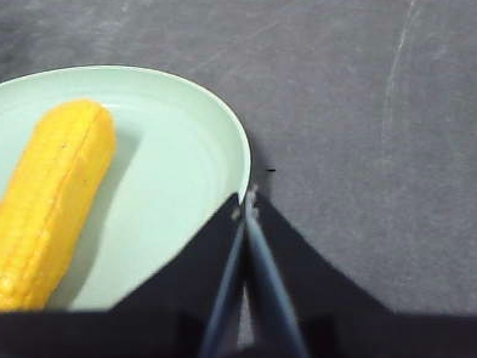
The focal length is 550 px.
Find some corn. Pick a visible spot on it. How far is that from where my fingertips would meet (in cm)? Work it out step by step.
Where the fingertips would meet: pixel (246, 205), depth ≈ 13.4 cm
Corn: pixel (46, 204), depth ≈ 24.6 cm
Ahead = object depth - fingertip depth = 24.6 - 13.4 = 11.2 cm
Right of the fingertips ≈ -9.0 cm
Down from the fingertips ≈ 2.1 cm
Distance = √(ahead² + right² + down²) = √(11.2² + (-9.0)² + 2.1²) = 14.5 cm
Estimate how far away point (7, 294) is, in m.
0.217
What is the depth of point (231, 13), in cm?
48.5
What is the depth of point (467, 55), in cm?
41.3
